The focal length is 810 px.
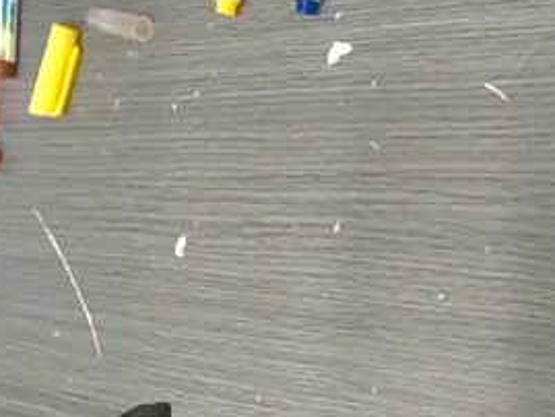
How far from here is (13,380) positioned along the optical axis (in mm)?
423

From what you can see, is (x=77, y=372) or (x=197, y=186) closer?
(x=197, y=186)

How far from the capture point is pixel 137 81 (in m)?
0.369

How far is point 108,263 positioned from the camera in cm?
37.9

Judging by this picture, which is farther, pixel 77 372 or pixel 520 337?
pixel 77 372

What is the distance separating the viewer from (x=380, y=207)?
0.954ft

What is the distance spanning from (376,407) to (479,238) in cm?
7.4

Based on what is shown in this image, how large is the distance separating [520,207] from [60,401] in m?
0.250

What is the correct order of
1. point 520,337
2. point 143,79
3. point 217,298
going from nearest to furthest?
point 520,337
point 217,298
point 143,79

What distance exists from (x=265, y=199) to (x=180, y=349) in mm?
78

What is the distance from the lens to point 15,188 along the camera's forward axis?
0.421m

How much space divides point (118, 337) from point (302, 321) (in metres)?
0.104

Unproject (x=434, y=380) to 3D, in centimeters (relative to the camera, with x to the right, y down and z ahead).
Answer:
(5.4, 6.0, 27.5)

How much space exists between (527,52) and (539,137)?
2.7 cm

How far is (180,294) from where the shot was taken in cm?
35.1

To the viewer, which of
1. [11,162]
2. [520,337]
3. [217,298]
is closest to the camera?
[520,337]

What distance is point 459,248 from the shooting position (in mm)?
271

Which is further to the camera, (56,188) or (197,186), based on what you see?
(56,188)

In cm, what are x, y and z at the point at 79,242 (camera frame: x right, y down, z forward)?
(-8.9, 1.7, 39.2)

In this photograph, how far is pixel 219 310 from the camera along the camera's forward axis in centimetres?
33.7

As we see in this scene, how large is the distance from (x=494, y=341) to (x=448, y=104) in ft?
0.267

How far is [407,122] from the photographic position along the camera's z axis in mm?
285

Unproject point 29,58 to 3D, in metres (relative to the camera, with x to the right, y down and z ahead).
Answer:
(-0.113, -0.068, 0.413)
